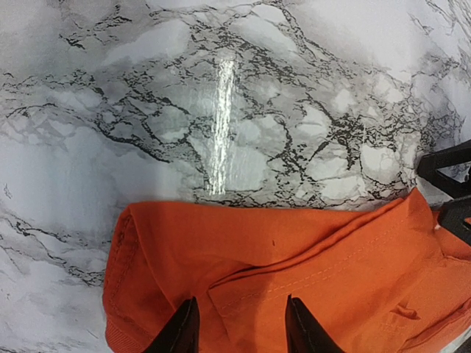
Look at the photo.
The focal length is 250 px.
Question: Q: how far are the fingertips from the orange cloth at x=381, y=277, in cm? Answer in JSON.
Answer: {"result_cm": 11.0}

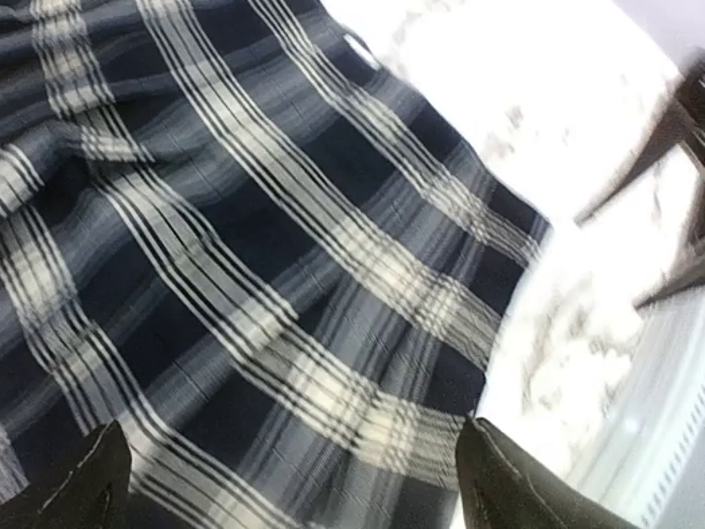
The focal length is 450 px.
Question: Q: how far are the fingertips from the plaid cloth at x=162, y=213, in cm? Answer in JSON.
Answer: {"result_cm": 17.9}

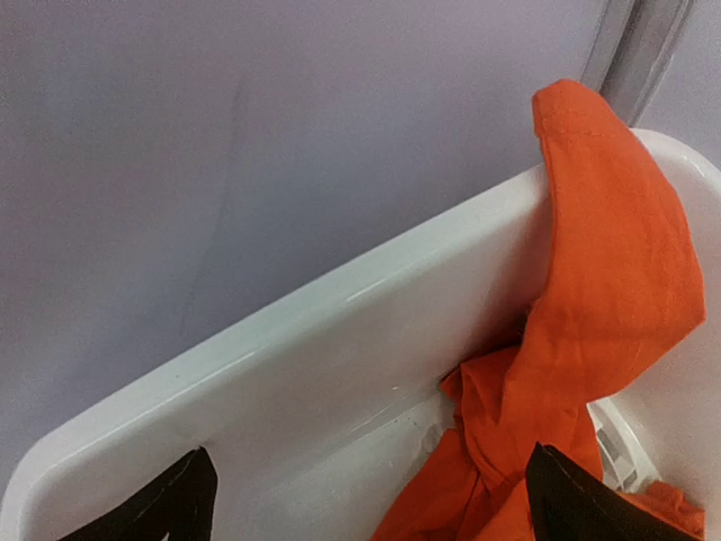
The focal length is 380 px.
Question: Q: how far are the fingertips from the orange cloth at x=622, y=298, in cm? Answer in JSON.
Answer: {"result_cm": 8.9}

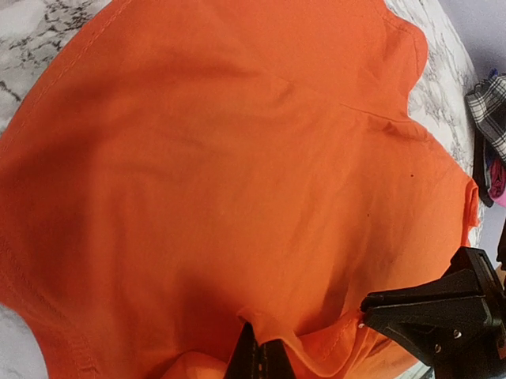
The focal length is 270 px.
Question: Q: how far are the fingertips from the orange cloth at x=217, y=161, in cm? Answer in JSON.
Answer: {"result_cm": 7.4}

